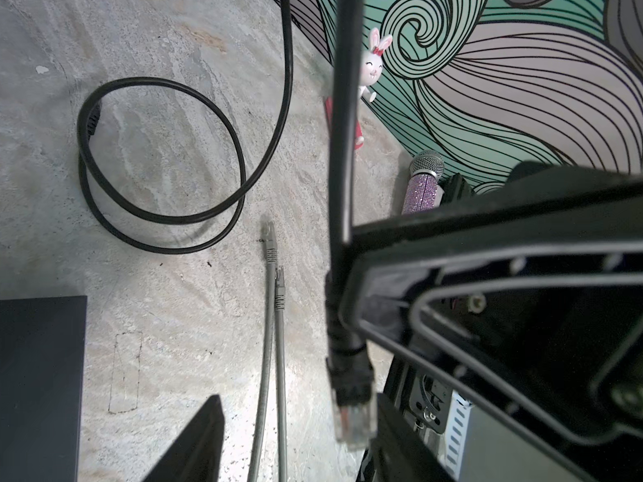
Question: What is the distance between the camera and the spot at pixel x=95, y=106?
Answer: 0.237 m

Question: Estimate the true distance between the glittery microphone at x=421, y=186 and the spot at pixel x=95, y=106.
Answer: 0.396 m

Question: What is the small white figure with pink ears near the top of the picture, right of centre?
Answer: A toy bunny figurine

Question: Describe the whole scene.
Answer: A close-up view from a gripper looks down on a worn, grey, stone-like surface, with a black cable plug near the dark gripper parts. A looped black cable, two grey cables and a flat dark object lie on the surface. At the upper right, a small bunny figure and a sparkly purple microphone sit near a teal, grey and white swirl-patterned backdrop.

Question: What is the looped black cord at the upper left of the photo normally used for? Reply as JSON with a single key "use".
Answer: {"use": "connecting devices to carry data between them"}

